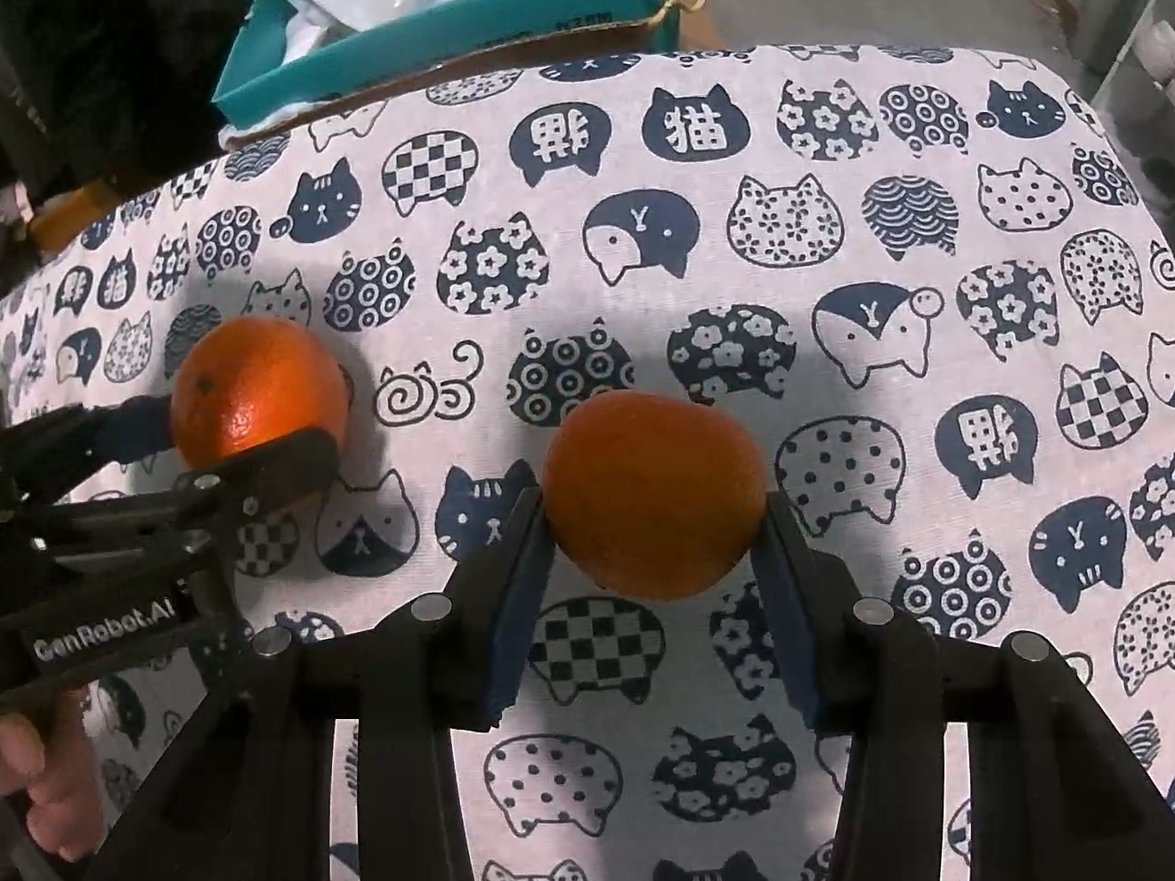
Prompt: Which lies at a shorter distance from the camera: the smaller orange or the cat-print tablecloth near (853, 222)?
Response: The smaller orange.

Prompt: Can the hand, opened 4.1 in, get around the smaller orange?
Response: Yes.

